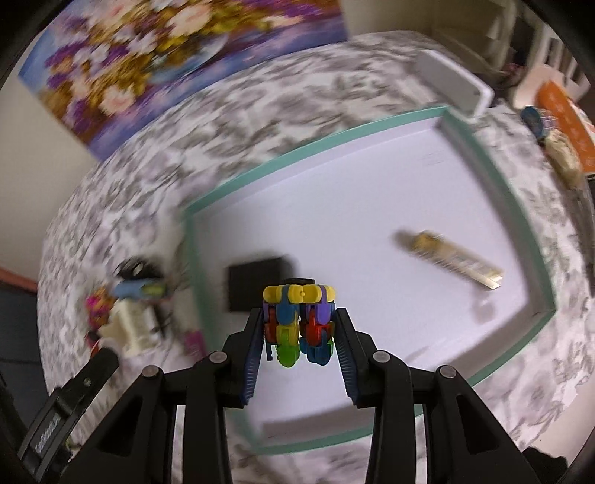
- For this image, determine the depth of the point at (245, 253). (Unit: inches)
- approx. 8.0 inches
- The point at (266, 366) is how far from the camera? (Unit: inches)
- approx. 6.9 inches
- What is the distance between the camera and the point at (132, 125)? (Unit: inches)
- approx. 12.7 inches
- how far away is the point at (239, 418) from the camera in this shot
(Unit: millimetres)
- approx. 169 millimetres
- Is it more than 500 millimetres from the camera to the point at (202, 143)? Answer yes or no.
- no
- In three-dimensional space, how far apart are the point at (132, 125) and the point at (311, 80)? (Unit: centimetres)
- approx. 36.8 centimetres
